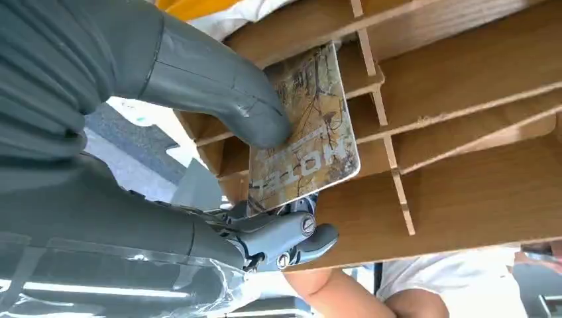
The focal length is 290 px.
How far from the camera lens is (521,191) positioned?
0.182 meters

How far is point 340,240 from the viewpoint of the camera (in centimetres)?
20.8

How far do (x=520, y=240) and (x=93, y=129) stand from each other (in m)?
1.583

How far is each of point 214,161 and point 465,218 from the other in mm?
165

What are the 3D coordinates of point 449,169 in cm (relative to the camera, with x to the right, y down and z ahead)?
(12.3, 0.6, 20.8)

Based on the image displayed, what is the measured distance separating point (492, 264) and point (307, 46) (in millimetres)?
677

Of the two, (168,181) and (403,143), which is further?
(168,181)

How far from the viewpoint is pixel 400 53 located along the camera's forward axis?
182mm

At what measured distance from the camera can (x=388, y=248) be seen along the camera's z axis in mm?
193

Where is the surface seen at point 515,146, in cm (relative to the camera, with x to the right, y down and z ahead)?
(16.5, -1.1, 20.0)

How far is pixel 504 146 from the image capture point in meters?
0.203

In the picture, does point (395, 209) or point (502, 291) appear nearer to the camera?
point (395, 209)

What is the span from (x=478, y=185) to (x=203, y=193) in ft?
4.002

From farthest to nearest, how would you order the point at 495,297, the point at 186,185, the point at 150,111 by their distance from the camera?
1. the point at 186,185
2. the point at 495,297
3. the point at 150,111

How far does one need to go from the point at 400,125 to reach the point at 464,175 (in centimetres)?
8.7

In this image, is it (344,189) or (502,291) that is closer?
(344,189)

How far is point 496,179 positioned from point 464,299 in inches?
19.16

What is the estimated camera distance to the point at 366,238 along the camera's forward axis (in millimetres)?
201

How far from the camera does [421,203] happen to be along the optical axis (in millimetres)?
201

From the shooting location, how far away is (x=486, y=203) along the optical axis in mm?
186

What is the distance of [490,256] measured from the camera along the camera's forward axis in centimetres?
59.5

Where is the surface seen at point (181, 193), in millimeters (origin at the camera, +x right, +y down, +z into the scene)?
(-450, 148, 1294)

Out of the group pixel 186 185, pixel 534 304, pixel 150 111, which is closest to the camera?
pixel 150 111
